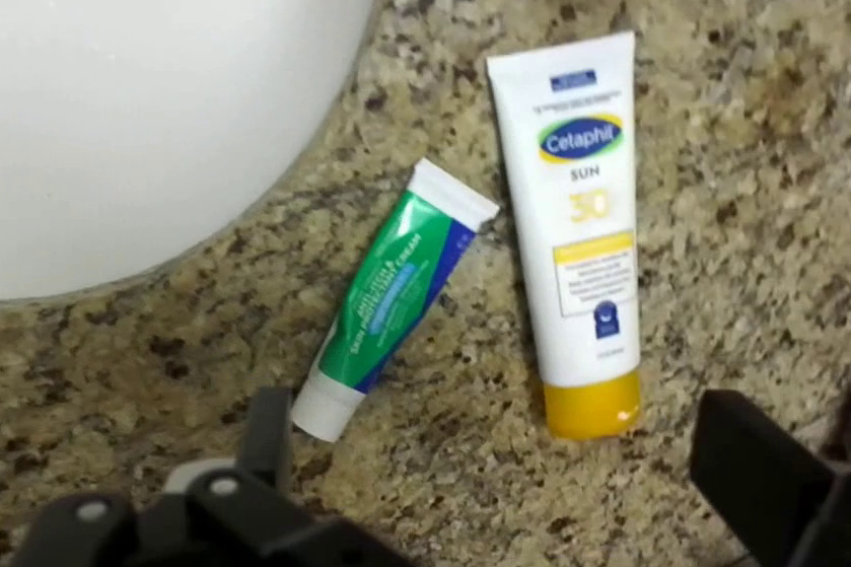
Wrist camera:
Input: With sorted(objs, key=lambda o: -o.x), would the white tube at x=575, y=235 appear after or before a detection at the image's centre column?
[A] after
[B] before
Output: [B]
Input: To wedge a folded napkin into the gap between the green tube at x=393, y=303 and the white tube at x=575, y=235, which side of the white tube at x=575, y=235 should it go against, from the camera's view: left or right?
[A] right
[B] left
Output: [B]
